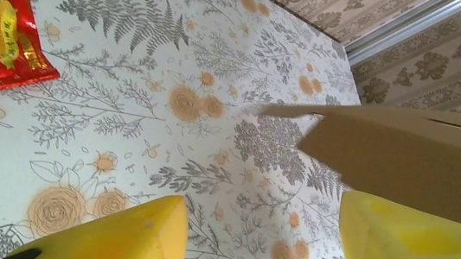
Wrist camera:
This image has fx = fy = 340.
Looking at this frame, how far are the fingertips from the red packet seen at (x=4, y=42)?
28.3 centimetres

